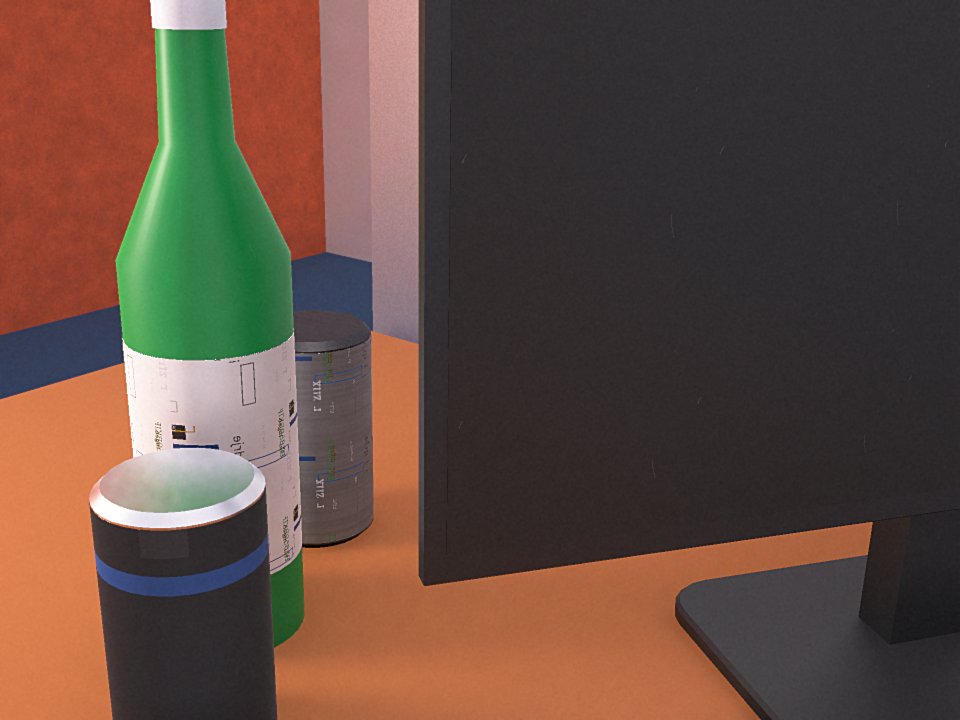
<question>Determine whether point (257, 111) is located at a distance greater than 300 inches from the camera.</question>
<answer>No.</answer>
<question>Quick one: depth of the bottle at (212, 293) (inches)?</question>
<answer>18.5</answer>
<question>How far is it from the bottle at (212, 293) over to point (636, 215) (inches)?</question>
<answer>7.1</answer>
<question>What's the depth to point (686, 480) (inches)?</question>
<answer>17.9</answer>
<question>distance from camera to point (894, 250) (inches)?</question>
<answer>17.6</answer>
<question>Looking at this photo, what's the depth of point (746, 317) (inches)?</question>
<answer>17.2</answer>
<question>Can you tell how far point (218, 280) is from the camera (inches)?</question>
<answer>18.4</answer>
